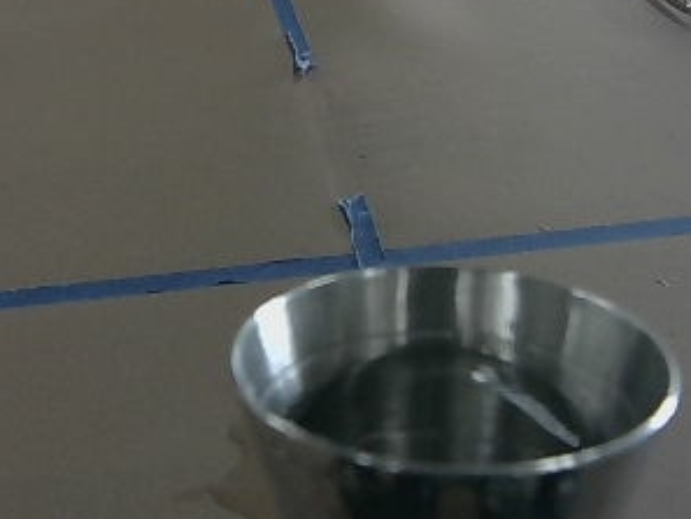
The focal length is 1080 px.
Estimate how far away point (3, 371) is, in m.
0.307
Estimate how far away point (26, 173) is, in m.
0.411
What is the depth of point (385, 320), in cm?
20.0
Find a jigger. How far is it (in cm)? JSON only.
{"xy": [454, 422], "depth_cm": 19.2}
